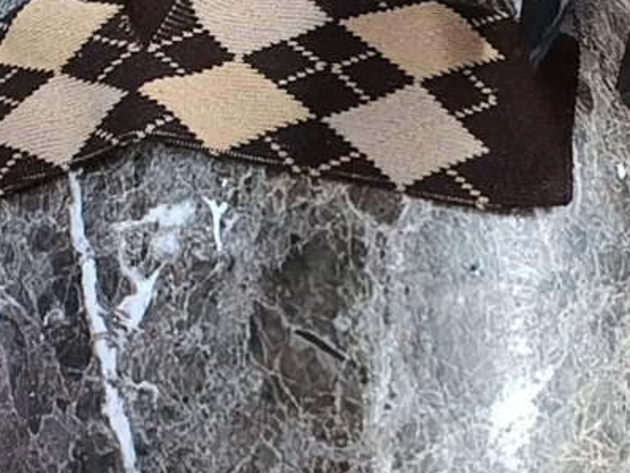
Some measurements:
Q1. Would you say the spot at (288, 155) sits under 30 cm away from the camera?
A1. yes

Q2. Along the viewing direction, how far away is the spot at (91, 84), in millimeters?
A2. Looks like 172 mm.

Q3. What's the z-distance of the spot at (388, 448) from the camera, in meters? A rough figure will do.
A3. Roughly 0.16 m from the viewpoint.

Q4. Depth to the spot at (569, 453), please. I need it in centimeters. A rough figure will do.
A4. Approximately 15 cm.

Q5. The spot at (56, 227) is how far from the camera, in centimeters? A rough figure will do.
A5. Looks like 17 cm.

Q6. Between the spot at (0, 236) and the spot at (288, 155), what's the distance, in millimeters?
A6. 105 mm

